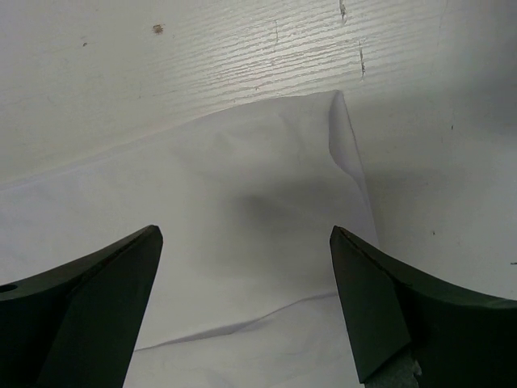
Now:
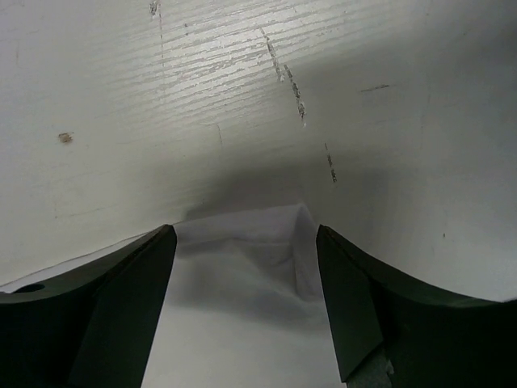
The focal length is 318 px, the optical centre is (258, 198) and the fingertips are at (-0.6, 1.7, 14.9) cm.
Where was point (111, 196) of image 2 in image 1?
[185, 79]
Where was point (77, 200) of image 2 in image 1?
[158, 83]
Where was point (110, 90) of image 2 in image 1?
out of view
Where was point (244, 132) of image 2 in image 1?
[296, 28]
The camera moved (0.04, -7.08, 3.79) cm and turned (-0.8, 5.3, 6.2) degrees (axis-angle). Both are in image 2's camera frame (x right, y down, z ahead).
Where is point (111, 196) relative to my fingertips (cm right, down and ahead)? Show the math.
Match in image 1: (185, 79)
Lens distortion: small
With the camera's turn undone = (185, 79) rotated by (0.8, -5.3, -6.2) degrees = (140, 81)
Parallax in y = 81 − 196 = -115 px
Pixels from centre = 81 − 198 = -117 px
Depth = (focal length × move down − pixels from centre × move ahead) ÷ parallax = (318 × (-7.08) − (-117) × 3.79) ÷ (-115) = (-2251.44 − (-443.43)) ÷ (-115) = -1808.01 ÷ (-115) = 15.7 cm
Right of the camera = (x − centre x) × depth ÷ focal length = (111 − 258) × 15.7 ÷ 318 = -7.3 cm
Down from the camera = (y − centre y) × depth ÷ focal length = (196 − 198) × 15.7 ÷ 318 = -0.1 cm
Offset = (right, down, depth) − fingertips = (-7.3, -0.1, 15.7) − (-0.6, 1.7, 14.9) = (-6.7, -1.8, 0.8) cm
Between the fingers? no
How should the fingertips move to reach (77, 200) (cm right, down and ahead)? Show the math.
Match in image 1: (158, 83)
Lens distortion: small
With the camera's turn undone = (158, 83) rotated by (0.8, -5.3, -6.2) degrees = (111, 87)
Parallax in y = 87 − 200 = -113 px
Pixels from centre = 87 − 198 = -111 px
Depth = (focal length × move down − pixels from centre × move ahead) ÷ parallax = (318 × (-7.08) − (-111) × 3.79) ÷ (-113) = (-2251.44 − (-420.69)) ÷ (-113) = -1830.75 ÷ (-113) = 16.2 cm
Right of the camera = (x − centre x) × depth ÷ focal length = (77 − 258) × 16.2 ÷ 318 = -9.2 cm
Down from the camera = (y − centre y) × depth ÷ focal length = (200 − 198) × 16.2 ÷ 318 = 0.1 cm
Offset = (right, down, depth) − fingertips = (-9.2, 0.1, 16.2) − (-0.6, 1.7, 14.9) = (-8.6, -1.6, 1.3) cm
Between the fingers? no
